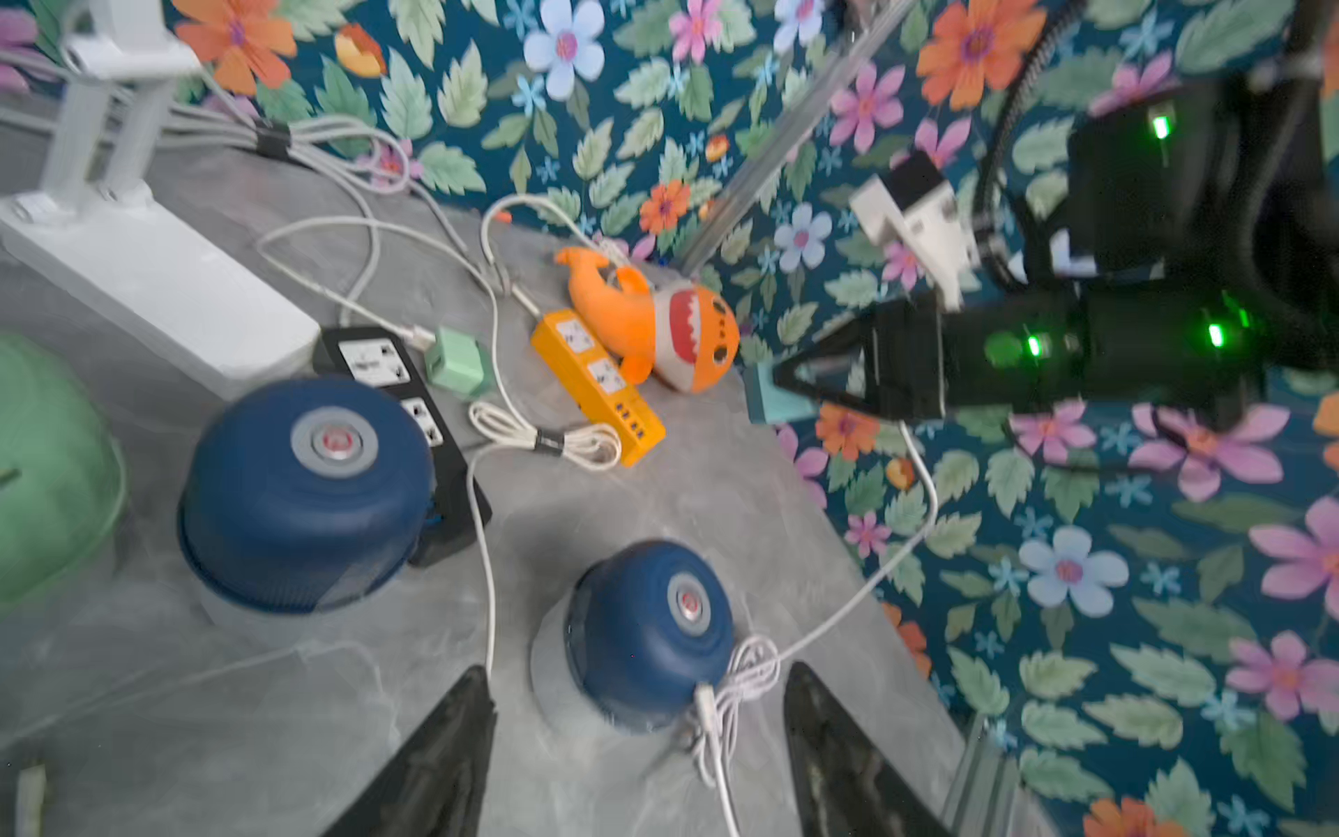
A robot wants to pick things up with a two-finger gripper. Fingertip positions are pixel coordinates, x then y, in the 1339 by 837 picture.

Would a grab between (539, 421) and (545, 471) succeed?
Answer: Yes

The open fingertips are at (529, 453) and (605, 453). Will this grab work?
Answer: No

